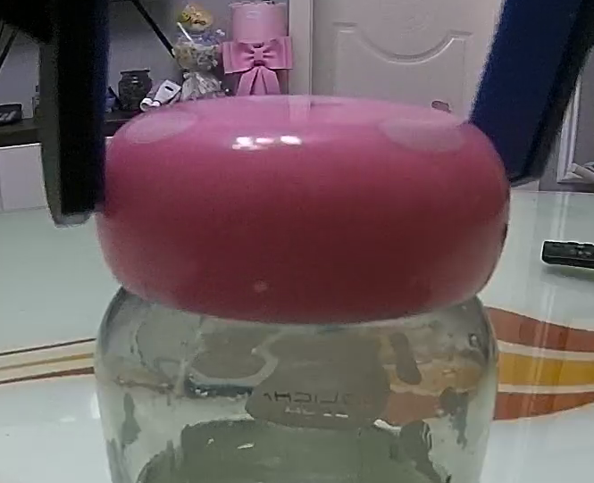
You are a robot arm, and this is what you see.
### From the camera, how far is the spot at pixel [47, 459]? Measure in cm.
24.0 centimeters.

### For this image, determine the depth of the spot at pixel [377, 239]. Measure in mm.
80 millimeters.

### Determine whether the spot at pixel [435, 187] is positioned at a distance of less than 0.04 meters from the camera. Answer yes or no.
No.

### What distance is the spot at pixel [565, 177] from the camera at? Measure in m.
2.307 meters.

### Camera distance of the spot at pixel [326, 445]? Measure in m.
0.087 meters.

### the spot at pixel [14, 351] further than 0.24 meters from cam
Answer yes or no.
Yes.

